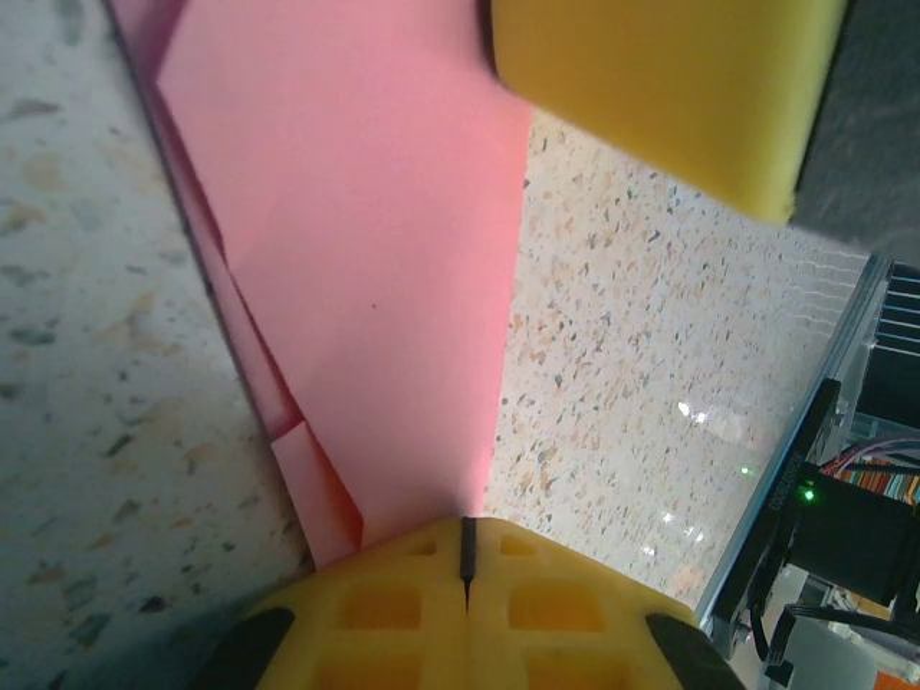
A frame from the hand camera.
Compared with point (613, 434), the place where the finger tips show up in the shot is lower.
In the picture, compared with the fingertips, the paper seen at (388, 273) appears higher.
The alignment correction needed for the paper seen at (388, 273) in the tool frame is 1.0 centimetres to the left and 4.9 centimetres up.
